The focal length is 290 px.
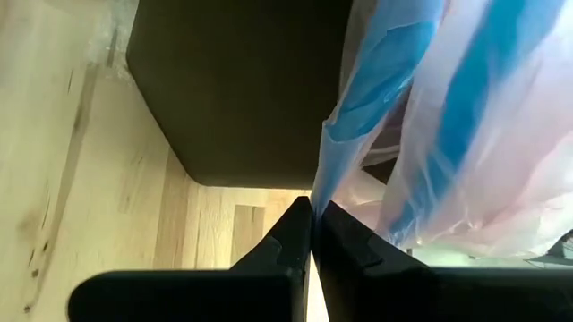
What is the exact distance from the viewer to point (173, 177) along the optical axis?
1.035ft

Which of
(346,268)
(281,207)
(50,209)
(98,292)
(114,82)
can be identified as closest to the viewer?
(98,292)

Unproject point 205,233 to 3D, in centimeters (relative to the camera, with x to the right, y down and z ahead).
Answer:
(-9.3, 8.2, 33.1)

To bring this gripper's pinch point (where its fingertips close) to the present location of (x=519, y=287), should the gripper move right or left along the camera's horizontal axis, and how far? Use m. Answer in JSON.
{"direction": "right", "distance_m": 0.017}

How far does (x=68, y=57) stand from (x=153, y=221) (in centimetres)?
17.6

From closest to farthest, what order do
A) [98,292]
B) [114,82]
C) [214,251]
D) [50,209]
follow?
[98,292], [50,209], [114,82], [214,251]

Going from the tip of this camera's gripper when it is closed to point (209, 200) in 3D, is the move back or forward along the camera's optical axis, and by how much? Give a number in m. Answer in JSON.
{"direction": "forward", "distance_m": 0.229}

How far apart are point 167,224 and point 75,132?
12.4cm

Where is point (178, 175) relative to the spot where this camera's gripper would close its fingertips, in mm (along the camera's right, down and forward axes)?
(-130, -3, 211)

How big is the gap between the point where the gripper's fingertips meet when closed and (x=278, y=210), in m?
0.294

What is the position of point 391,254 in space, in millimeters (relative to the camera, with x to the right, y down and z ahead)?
(23, 20, 63)

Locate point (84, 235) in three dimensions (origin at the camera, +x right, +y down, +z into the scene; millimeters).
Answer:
(-184, 67, 261)

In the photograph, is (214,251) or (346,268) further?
(214,251)

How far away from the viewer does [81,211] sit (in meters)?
0.261

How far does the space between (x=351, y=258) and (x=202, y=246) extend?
29.5 centimetres

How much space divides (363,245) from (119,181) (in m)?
0.282

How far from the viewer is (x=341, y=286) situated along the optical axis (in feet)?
0.231

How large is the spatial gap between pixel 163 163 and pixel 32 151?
4.25 inches

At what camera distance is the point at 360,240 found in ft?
0.229

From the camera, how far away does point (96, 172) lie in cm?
27.2

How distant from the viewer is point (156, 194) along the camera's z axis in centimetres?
30.3

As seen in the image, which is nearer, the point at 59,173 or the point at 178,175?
the point at 59,173

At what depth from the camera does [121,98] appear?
29.3 centimetres

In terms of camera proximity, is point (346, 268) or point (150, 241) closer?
point (346, 268)

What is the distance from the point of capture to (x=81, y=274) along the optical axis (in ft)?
0.840

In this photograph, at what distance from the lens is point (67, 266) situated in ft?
0.822

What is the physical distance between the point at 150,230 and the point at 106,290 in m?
0.293
